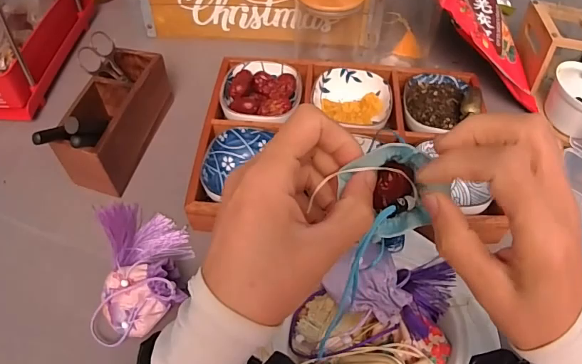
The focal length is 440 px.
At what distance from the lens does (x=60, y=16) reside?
605 mm

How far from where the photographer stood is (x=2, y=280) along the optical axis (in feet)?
1.363

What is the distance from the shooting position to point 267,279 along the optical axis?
199 mm

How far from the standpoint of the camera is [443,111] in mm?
484

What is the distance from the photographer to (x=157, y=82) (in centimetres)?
49.7

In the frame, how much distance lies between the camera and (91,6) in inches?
26.10

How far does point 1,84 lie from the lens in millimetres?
501

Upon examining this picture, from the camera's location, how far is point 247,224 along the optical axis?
20.0cm
